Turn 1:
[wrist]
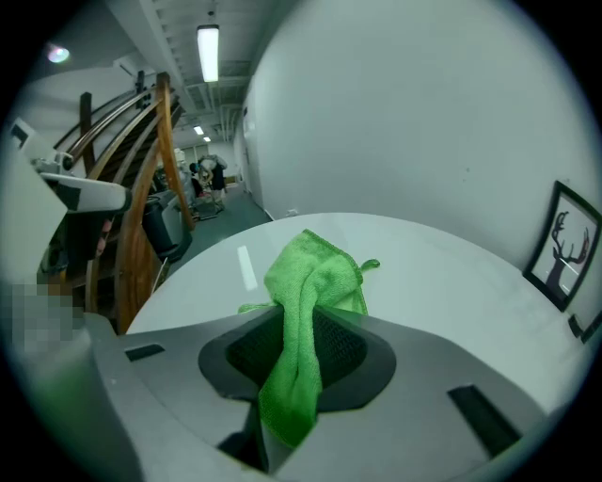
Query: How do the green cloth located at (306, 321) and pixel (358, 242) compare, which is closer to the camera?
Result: The green cloth located at (306, 321)
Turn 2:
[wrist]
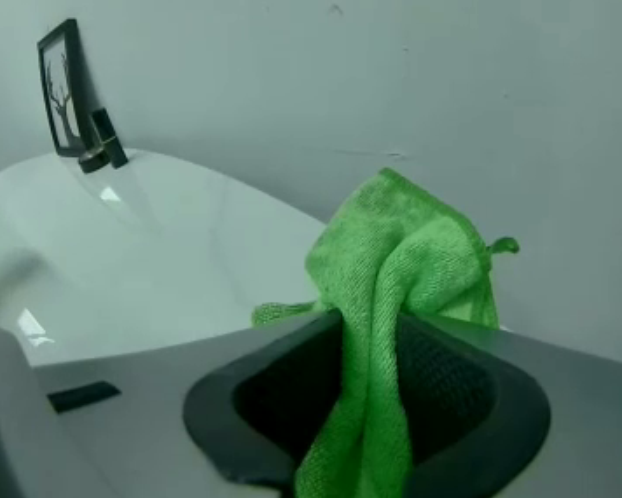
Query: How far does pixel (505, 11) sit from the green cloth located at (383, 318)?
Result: Around 208 millimetres
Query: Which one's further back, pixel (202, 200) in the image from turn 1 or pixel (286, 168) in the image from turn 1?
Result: Pixel (202, 200) in the image from turn 1
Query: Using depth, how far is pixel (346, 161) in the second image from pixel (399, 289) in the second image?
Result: Around 162 millimetres
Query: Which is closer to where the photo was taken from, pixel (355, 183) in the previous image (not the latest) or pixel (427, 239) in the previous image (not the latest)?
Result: Pixel (427, 239) in the previous image (not the latest)
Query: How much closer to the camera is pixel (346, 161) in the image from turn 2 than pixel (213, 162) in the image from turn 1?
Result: 2181 millimetres
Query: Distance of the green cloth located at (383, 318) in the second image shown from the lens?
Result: Around 104 millimetres
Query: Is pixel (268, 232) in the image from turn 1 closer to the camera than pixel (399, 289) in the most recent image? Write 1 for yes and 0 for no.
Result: 0
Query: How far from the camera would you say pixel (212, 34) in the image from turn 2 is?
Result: Around 191 millimetres
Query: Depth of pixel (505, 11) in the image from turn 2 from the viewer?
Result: Around 97 millimetres
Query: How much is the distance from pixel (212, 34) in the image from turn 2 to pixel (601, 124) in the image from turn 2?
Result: Around 355 millimetres
